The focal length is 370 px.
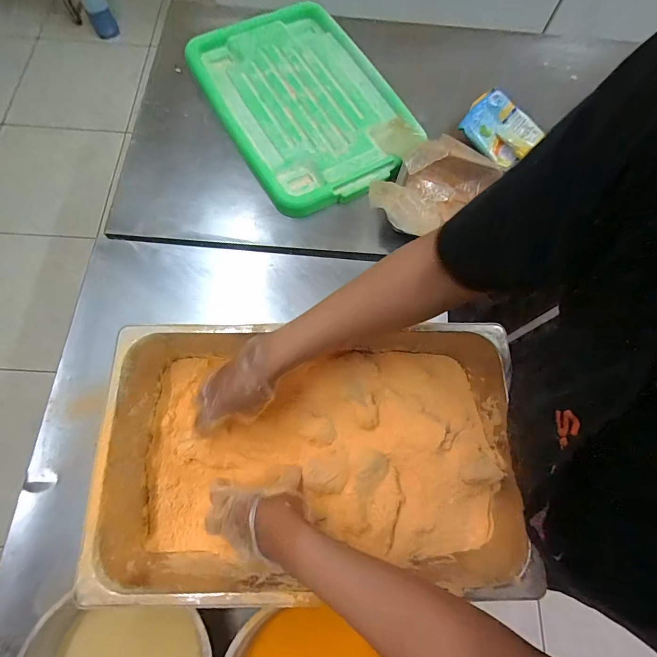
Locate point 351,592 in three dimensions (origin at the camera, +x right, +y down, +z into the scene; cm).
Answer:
(2.1, 24.5, 34.2)

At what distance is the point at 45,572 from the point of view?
52.3 cm

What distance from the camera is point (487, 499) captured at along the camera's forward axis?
1.679 ft

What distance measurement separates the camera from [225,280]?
0.677 m

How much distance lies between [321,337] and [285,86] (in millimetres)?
639

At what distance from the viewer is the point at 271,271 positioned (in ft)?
2.231

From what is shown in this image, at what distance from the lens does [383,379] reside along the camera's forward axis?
21.84 inches

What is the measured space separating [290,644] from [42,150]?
1.988 m

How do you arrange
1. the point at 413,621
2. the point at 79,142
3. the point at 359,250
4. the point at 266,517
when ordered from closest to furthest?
1. the point at 413,621
2. the point at 266,517
3. the point at 359,250
4. the point at 79,142

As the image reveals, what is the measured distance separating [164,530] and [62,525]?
161 mm

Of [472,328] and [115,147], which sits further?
[115,147]

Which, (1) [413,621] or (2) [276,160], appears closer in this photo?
(1) [413,621]

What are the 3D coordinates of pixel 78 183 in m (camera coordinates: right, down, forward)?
(-1.168, -0.678, 1.723)

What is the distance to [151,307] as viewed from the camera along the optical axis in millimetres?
663

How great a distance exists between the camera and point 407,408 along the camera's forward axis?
0.528 meters

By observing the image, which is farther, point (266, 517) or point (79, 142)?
point (79, 142)

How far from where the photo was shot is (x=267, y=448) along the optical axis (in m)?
0.544

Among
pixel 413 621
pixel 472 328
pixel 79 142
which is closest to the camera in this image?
pixel 413 621

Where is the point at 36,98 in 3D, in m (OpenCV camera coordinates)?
(-1.388, -1.093, 1.748)

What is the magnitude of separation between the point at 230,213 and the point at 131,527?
54.1cm

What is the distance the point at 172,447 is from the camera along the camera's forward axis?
22.07 inches

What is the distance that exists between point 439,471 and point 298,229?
0.479m

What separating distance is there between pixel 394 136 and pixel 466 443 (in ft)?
2.033
